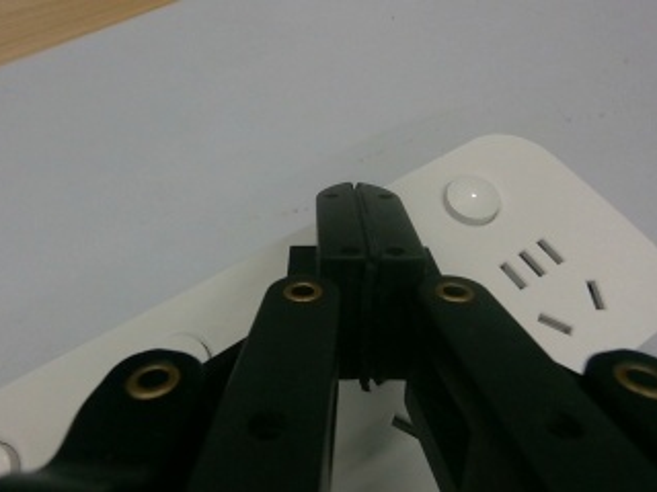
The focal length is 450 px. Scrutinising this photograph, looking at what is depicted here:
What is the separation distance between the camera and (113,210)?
0.157 metres

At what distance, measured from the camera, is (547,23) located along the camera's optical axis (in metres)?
0.213

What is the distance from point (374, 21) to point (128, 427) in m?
0.212

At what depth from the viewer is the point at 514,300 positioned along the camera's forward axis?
108mm

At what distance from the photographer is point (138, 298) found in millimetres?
140

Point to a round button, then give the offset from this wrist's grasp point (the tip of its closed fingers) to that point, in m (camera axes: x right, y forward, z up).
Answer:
(473, 197), offset (0.031, 0.009, 0.015)

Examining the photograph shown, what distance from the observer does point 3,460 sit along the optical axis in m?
0.088

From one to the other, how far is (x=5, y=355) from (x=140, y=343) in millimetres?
60

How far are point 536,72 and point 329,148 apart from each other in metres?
0.101

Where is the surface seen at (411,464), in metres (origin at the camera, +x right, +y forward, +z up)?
(0.017, 0.090, -0.044)

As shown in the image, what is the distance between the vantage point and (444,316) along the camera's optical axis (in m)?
0.068

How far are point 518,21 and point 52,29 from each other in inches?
9.22

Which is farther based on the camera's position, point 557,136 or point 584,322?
point 557,136

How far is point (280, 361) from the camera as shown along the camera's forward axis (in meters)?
0.060

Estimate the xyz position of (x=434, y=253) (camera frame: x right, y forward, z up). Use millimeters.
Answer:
(27, 115, -2)

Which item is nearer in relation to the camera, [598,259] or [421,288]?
[421,288]

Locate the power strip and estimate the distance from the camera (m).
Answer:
[545, 267], 0.112 m

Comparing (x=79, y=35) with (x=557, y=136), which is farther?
(x=79, y=35)

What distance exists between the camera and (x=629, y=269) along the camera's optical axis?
11.2cm
